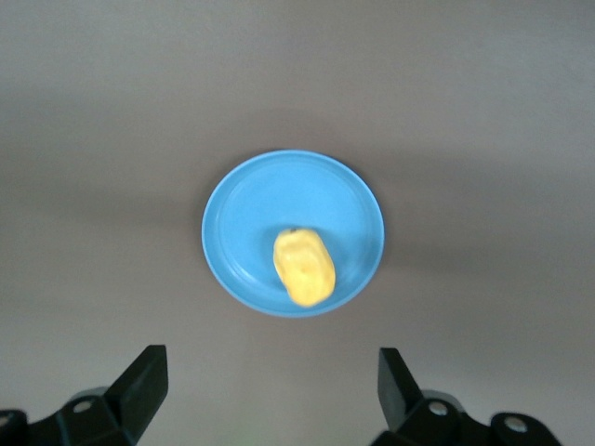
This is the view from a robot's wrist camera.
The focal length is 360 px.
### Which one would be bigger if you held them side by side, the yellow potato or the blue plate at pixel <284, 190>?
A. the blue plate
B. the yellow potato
A.

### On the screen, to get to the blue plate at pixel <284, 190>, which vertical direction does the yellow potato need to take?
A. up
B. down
A.

